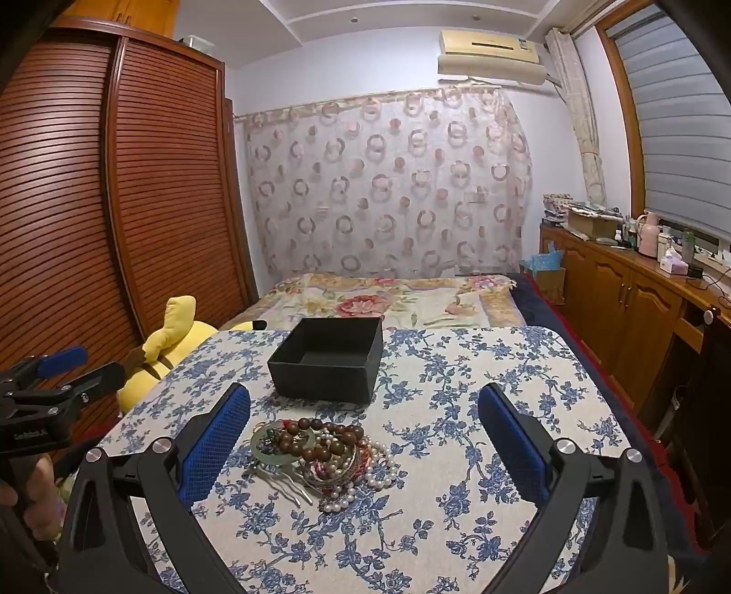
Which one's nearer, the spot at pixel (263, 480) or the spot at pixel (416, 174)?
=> The spot at pixel (263, 480)
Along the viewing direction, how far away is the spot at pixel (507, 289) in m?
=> 1.28 m
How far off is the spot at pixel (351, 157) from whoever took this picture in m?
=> 1.97 m
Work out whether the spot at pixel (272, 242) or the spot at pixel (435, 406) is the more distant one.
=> The spot at pixel (272, 242)
